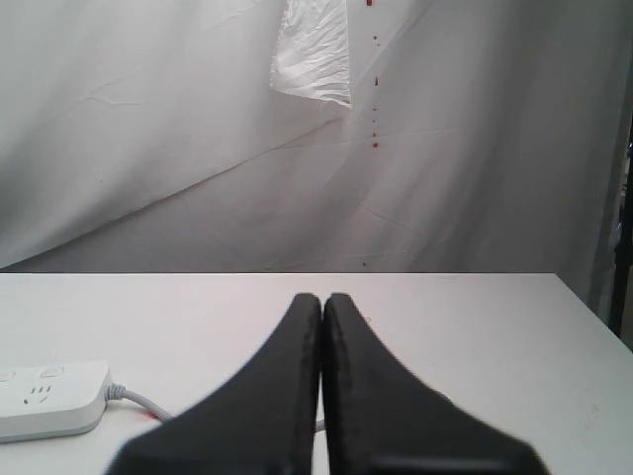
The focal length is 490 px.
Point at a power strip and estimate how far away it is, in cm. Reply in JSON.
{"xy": [53, 400], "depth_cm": 40.6}
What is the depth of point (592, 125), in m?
0.917
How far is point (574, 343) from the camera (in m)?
0.550
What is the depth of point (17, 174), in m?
0.929
